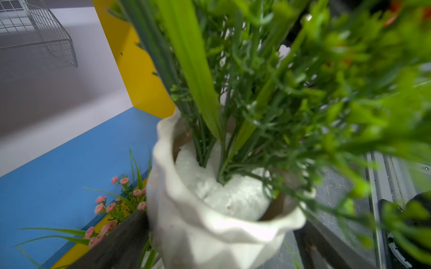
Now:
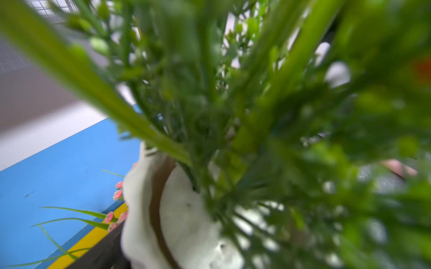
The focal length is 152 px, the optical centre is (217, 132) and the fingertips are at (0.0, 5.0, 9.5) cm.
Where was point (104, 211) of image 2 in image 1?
[83, 227]
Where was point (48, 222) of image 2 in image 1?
[27, 241]
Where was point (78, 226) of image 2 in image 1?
[58, 244]
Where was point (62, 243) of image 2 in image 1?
[43, 262]
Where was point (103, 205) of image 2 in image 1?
[82, 222]
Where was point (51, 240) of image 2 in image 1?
[31, 260]
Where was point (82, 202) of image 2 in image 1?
[59, 221]
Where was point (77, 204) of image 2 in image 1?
[54, 222]
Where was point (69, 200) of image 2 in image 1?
[45, 220]
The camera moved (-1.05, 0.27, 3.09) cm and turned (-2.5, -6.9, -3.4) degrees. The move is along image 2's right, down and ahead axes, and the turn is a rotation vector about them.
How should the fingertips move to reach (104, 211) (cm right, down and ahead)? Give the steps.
Match in image 1: (83, 227)
Lens distortion: small
Corrected for the turn = (83, 227) rotated by (2.5, 6.9, 3.4) degrees = (111, 203)
Shift in y = 203 - 211 = -8 px, too small to triangulate
Depth by eye ≈ 18.5 cm
Right of the camera ≈ -13.9 cm
Down from the camera ≈ 9.0 cm
Offset = (right, down, depth) - fingertips = (-13.9, 9.0, 18.5) - (0.0, 5.0, 9.5) = (-13.9, 4.0, 9.0) cm
Between the fingers? no
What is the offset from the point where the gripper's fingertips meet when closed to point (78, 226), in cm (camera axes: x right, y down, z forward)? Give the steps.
Match in image 1: (58, 244)
Lens distortion: small
Corrected for the turn = (58, 244) rotated by (2.5, 6.9, 3.4) degrees = (91, 215)
Shift in x = 91 - 78 = 13 px
Pixels from centre = 91 - 217 = -126 px
Depth = (focal length · move right - pixels from centre · move ahead) / shift = (152 · (-1.05) - (-126) · 3.09) / 13 = (-159.6 - (-389.34)) / 13 = 229.74 / 13 = 17.7 cm
Right of the camera ≈ -16.3 cm
Down from the camera ≈ 10.3 cm
Offset = (right, down, depth) - fingertips = (-16.3, 10.3, 17.7) - (0.0, 5.0, 9.5) = (-16.3, 5.3, 8.2) cm
Between the fingers? no
